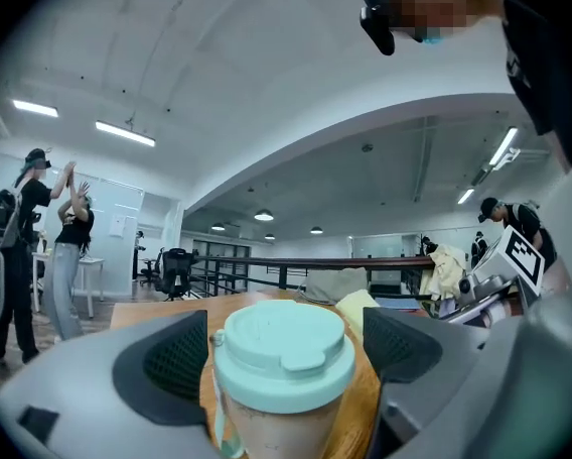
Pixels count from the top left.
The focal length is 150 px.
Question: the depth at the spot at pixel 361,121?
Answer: 1.08 m

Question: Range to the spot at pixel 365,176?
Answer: 3.87 m

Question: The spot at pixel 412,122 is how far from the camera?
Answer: 1.93 m

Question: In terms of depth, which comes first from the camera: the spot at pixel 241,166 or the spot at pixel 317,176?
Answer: the spot at pixel 241,166

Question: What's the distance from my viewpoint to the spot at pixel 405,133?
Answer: 2.28 m

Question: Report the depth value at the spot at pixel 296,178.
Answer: 4.29 m

